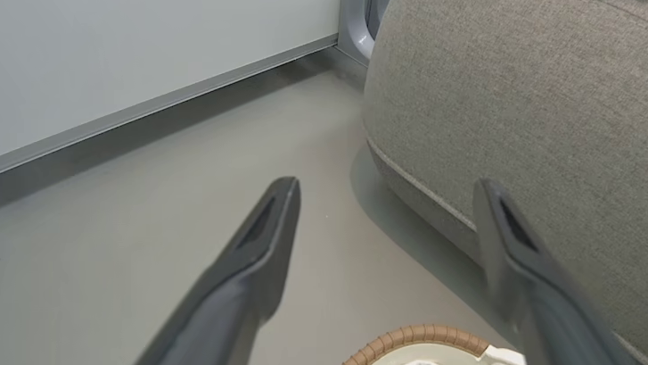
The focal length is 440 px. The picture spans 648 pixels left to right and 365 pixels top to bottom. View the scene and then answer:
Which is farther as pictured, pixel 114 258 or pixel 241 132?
pixel 241 132

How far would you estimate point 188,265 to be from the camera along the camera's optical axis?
47.8cm

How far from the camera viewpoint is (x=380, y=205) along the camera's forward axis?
1.805ft

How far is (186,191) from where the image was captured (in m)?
0.548

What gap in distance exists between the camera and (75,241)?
0.491m

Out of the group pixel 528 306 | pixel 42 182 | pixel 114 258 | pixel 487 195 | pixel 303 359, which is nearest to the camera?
pixel 528 306

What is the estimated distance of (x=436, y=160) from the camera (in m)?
0.387

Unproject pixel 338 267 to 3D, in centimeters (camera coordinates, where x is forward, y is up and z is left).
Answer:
(48.7, -9.4, -1.8)

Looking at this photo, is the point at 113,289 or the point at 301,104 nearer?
the point at 113,289

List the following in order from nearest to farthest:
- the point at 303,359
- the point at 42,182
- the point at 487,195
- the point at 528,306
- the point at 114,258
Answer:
the point at 528,306 < the point at 487,195 < the point at 303,359 < the point at 114,258 < the point at 42,182

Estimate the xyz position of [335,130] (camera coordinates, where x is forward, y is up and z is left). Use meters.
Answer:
(0.647, 0.078, -0.020)

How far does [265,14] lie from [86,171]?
0.300 m

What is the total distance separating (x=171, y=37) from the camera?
51.2 centimetres

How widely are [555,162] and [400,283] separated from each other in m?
0.235

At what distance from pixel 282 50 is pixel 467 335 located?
48.9cm

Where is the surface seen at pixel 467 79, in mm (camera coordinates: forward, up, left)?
(325, 81, -113)

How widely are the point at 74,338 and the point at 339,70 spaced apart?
0.544m

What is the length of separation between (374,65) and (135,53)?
0.270 metres

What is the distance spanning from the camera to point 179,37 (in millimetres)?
519

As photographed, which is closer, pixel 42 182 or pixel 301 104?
pixel 42 182

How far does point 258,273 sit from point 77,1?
450 millimetres

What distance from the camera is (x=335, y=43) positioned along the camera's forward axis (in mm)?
704

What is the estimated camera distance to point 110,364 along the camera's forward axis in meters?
0.406
